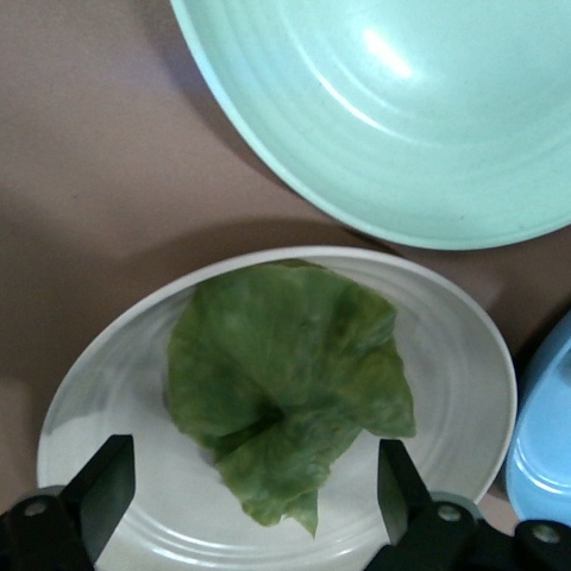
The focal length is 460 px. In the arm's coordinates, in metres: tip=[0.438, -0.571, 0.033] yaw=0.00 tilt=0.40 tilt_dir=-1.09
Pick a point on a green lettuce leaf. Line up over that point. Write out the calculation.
Green lettuce leaf: at (282, 381)
Spot straight below the gripper: (248, 423)
Offset right in the picture ≈ 0.013 m
Offset up in the picture ≈ 0.026 m
Picture right, in the arm's axes = (cos(yaw), sin(yaw)) = (cos(0.00), sin(0.00)) = (1.000, 0.000)
Picture up, in the arm's axes = (-sin(yaw), cos(yaw)) = (0.000, 1.000)
Move = offset right · picture right + offset up · picture up = 0.013 · (1.000, 0.000) + 0.026 · (0.000, 1.000) = (0.013, 0.026) m
Target = tip + move = (0.438, -0.571) + (0.013, 0.026) = (0.451, -0.545) m
Distance to move = √(0.013² + 0.026²) = 0.029 m
Lined up already (within 0.02 m)? 0.029 ≥ 0.02, so no
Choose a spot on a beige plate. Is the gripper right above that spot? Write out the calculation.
Beige plate: at (450, 358)
Spot straight below the gripper: (248, 423)
Offset right in the picture ≈ 0.092 m
Offset up in the picture ≈ 0.010 m
Picture right, in the arm's axes = (cos(yaw), sin(yaw)) = (cos(0.00), sin(0.00)) = (1.000, 0.000)
Picture up, in the arm's axes = (-sin(yaw), cos(yaw)) = (0.000, 1.000)
Move = offset right · picture right + offset up · picture up = 0.092 · (1.000, 0.000) + 0.010 · (0.000, 1.000) = (0.092, 0.010) m
Target = tip + move = (0.438, -0.571) + (0.092, 0.010) = (0.530, -0.561) m
Distance to move = √(0.092² + 0.010²) = 0.093 m
Lined up (within 0.02 m)? 0.093 ≥ 0.02, so no
